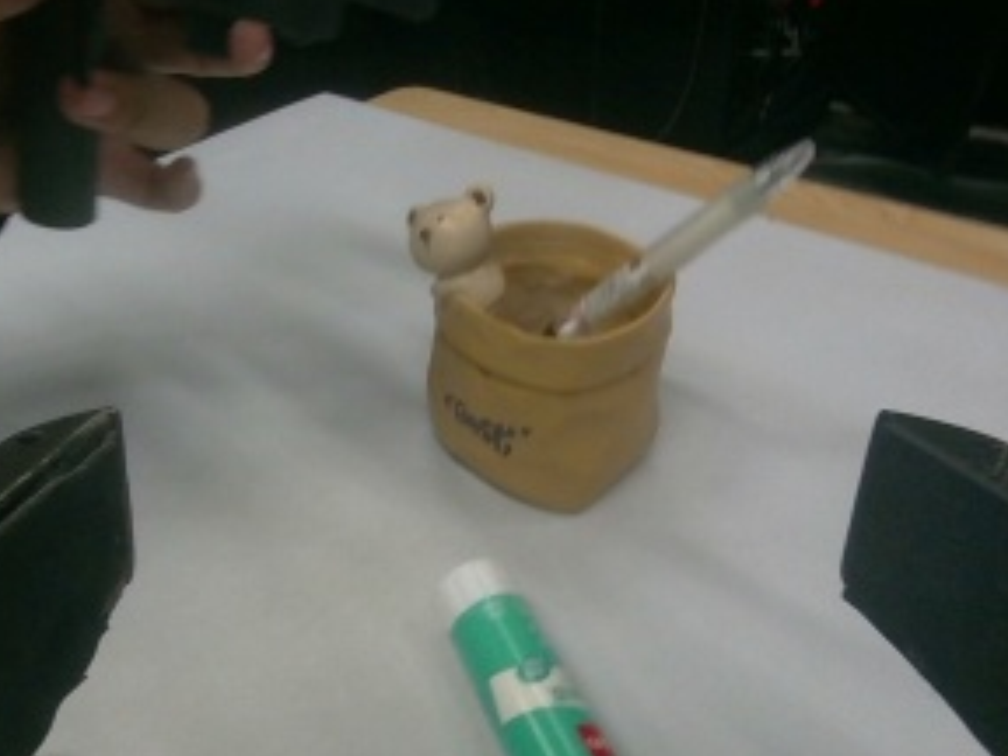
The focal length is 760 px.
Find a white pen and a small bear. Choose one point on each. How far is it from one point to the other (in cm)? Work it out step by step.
White pen: pixel (747, 197), depth ~ 22.1 cm
Small bear: pixel (449, 222), depth ~ 23.4 cm
Offset in the image plane ~ 8.6 cm
Depth offset = 23.4 - 22.1 = 1.3 cm
Distance = sqrt(offset in the image plane**2 + depth offset**2) = sqrt(8.6**2 + 1.3**2) = 8.7 cm
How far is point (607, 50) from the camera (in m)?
1.566
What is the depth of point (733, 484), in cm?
27.2
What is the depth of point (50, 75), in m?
0.230
